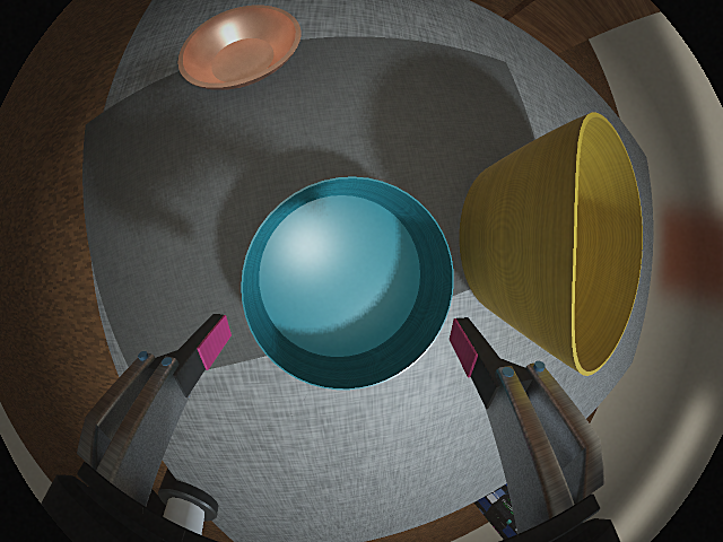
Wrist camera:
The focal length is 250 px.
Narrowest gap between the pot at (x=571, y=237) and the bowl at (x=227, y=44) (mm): 186
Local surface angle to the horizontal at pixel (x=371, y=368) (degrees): 86
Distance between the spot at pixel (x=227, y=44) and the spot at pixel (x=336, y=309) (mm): 265
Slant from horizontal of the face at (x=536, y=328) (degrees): 82
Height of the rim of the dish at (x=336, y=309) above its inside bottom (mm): 45
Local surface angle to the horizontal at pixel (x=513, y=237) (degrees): 82
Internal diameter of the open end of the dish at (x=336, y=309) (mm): 139
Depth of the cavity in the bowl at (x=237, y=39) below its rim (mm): 27
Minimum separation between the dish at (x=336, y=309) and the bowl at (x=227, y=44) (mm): 98
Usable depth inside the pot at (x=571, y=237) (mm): 125
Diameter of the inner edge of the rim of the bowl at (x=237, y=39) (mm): 94
